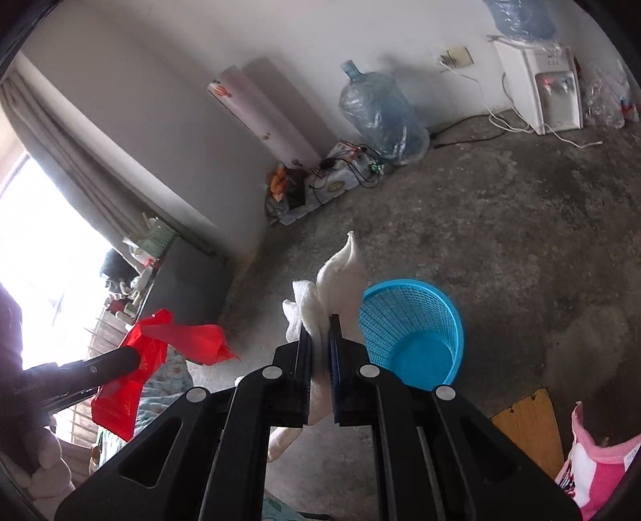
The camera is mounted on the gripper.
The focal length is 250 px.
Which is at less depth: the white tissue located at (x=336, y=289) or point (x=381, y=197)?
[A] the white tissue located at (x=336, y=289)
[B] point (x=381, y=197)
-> A
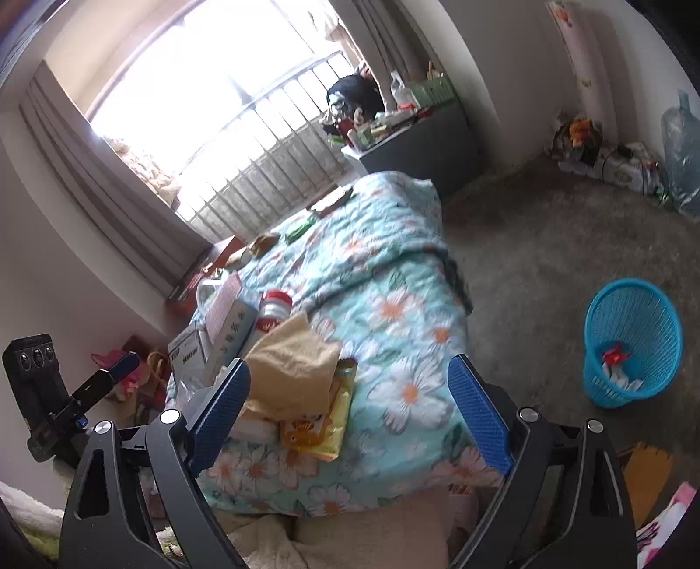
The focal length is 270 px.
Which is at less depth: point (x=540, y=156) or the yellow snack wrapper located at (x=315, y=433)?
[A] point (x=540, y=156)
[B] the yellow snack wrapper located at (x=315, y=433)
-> B
